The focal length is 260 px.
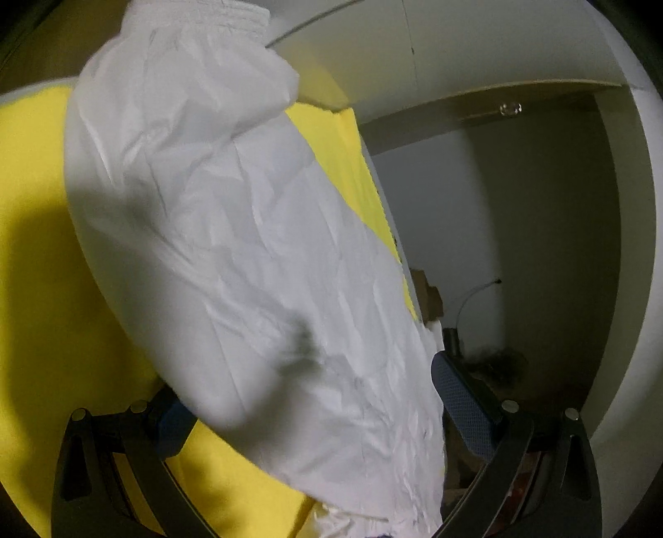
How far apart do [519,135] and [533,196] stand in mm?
421

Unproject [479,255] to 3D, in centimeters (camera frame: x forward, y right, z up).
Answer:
(158.6, 108.8, 17.0)

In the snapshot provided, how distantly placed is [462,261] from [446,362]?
1.836m

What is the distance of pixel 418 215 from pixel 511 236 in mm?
704

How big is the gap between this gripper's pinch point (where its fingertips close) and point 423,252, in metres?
1.800

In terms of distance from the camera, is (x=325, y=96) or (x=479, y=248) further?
(x=479, y=248)

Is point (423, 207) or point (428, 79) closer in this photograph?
point (428, 79)

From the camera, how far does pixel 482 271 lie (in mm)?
1618

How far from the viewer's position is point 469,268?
65.41 inches

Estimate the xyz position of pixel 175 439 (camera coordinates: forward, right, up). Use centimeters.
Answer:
(6.1, -5.1, -5.4)

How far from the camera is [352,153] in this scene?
35.2 centimetres

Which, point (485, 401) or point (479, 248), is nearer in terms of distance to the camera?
point (485, 401)

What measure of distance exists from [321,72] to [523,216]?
1.750 metres

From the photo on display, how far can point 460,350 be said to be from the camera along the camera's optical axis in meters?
1.698

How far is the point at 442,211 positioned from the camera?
159.4 cm

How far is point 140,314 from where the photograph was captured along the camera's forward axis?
2.83 inches

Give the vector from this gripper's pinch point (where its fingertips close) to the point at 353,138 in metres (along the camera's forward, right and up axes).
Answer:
(0.218, 0.040, 0.253)

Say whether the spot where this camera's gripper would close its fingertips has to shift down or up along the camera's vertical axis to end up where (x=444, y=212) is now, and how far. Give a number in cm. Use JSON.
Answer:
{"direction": "up", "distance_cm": 50.1}

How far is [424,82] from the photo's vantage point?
33.5 cm

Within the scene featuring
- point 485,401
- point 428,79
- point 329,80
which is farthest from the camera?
point 428,79

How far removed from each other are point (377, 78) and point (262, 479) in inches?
18.48

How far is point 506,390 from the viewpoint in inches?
63.47

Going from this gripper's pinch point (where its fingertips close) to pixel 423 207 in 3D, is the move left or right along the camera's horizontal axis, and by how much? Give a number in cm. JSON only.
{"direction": "right", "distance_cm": 67.3}

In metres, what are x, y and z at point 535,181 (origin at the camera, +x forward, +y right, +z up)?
(1.181, 1.387, 0.658)

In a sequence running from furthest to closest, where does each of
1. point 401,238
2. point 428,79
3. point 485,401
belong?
point 401,238 > point 428,79 > point 485,401

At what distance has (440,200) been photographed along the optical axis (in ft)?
5.155

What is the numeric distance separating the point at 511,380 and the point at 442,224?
141.5cm
